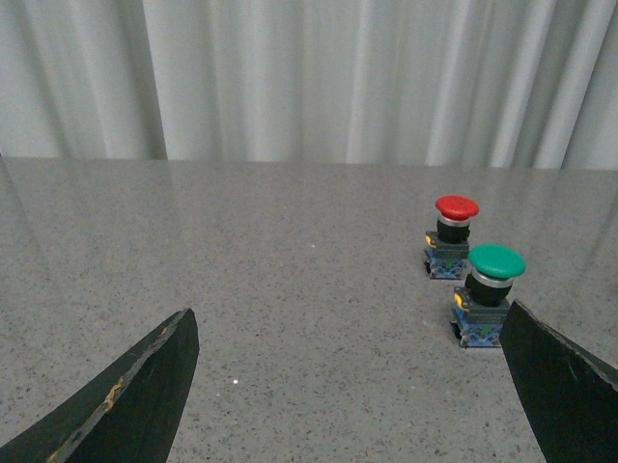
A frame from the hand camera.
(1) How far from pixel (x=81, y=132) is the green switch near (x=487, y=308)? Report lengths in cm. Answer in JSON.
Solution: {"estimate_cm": 71.4}
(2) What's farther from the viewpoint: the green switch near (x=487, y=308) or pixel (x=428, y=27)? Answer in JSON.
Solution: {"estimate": "pixel (x=428, y=27)"}
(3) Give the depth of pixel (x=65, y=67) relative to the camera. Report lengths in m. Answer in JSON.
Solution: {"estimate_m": 0.629}
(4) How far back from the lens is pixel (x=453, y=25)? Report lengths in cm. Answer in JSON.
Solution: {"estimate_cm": 56.9}
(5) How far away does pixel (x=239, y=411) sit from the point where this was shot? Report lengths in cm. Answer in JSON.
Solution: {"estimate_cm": 24.8}
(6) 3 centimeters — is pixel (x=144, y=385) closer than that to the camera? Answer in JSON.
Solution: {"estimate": false}
